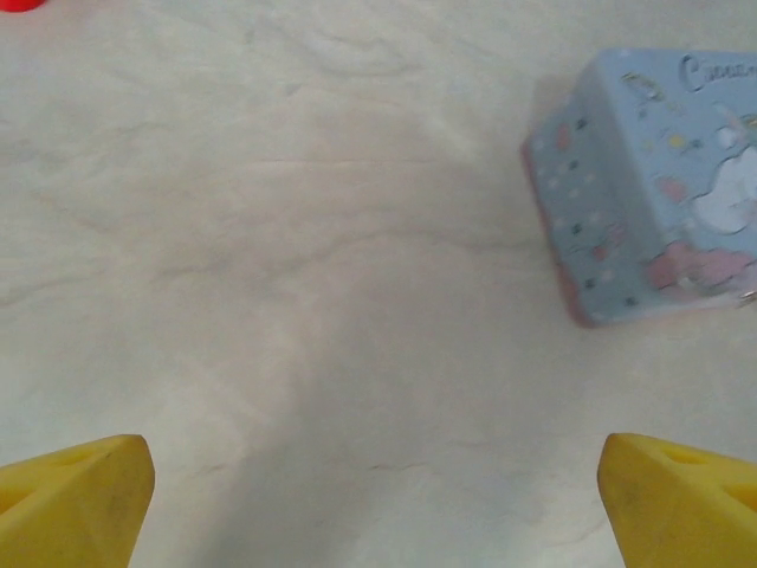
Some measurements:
Robot self-check: advance 30 cm in gripper direction; still short of the tin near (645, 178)?
No.

In order to align with the tin, should the arm translate left or right?
Going by the photo, right.

